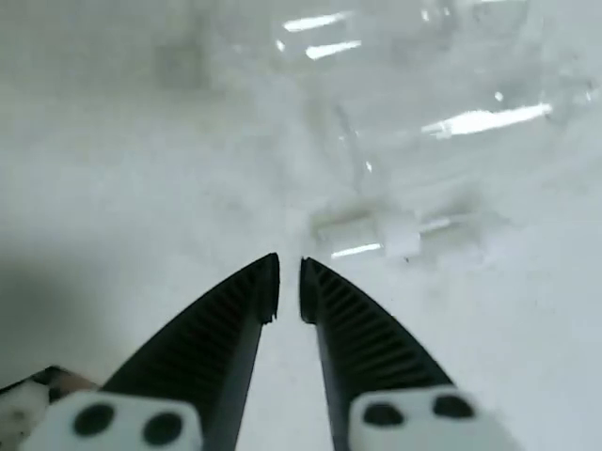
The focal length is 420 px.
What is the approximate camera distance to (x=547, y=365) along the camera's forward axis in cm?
25.0

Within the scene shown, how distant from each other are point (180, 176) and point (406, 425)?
0.486 feet

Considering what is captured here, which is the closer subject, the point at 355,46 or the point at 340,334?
the point at 340,334

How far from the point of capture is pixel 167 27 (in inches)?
6.87

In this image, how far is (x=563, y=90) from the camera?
21.5 cm

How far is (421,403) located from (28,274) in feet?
0.593

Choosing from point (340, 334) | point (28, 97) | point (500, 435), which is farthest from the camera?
point (28, 97)

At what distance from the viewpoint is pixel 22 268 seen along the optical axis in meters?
0.186

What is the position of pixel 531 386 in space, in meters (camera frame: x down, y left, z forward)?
(0.095, -0.130, 0.251)

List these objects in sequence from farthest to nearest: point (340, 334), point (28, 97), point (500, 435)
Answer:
point (28, 97)
point (340, 334)
point (500, 435)

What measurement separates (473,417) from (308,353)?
0.152 metres

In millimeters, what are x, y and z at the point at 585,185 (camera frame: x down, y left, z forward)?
(-22, -147, 228)

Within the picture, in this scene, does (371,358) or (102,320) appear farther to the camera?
(102,320)

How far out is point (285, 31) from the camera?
0.601 ft

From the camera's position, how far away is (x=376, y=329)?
0.338 ft

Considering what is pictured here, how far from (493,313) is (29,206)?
9.19 inches

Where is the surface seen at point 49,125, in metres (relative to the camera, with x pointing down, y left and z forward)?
(-0.041, 0.108, 0.175)

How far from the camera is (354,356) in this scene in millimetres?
94

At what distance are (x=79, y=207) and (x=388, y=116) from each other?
0.472 ft

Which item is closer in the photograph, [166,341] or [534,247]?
[166,341]

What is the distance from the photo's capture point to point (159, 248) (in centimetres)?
19.4

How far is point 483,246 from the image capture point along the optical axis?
224 millimetres

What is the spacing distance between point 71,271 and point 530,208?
0.226 meters
